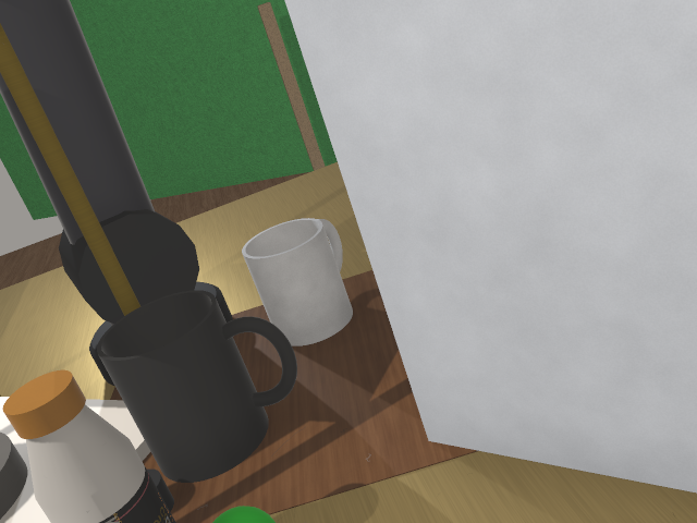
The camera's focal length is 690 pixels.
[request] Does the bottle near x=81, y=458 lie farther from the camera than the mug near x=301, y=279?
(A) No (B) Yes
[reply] (A) No
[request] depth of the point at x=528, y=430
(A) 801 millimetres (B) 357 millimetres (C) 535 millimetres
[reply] (B) 357 millimetres
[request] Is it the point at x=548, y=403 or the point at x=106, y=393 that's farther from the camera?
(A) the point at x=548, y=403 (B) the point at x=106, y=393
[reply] (B) the point at x=106, y=393
